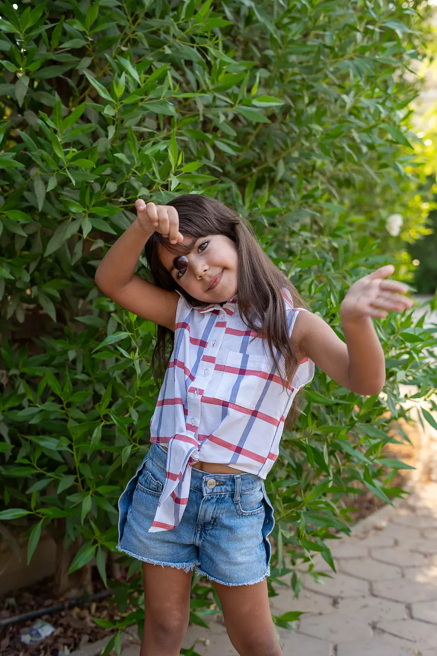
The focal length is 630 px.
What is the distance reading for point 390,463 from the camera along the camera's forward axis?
90.1 inches

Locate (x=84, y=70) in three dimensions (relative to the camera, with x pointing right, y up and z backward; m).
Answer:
(-0.44, 0.85, -2.09)

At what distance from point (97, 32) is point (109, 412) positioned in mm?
1300

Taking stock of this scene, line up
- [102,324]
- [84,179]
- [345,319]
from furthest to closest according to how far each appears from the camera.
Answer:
1. [102,324]
2. [84,179]
3. [345,319]

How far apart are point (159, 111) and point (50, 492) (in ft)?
5.39

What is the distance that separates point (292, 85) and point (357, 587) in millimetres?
2289

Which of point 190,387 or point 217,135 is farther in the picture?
point 217,135

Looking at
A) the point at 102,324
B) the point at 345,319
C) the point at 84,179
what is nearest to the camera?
the point at 345,319

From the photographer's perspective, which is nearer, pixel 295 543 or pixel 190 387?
pixel 190 387

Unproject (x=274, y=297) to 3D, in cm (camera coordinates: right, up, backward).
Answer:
(14, 8, -161)

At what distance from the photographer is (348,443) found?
2.26 m

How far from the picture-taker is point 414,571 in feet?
10.4

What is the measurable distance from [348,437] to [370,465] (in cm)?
53

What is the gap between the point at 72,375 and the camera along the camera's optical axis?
2230 millimetres

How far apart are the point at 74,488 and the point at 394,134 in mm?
1973

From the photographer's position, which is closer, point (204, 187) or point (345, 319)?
point (345, 319)

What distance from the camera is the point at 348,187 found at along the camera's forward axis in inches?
133

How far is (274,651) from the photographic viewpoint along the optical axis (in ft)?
5.20

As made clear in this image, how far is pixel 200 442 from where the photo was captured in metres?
1.55

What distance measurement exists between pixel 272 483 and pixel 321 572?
2.85 ft

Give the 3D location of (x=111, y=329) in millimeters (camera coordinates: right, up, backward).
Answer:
(-360, -7, -2139)

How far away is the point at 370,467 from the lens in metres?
2.73

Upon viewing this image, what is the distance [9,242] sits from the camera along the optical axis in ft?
7.07
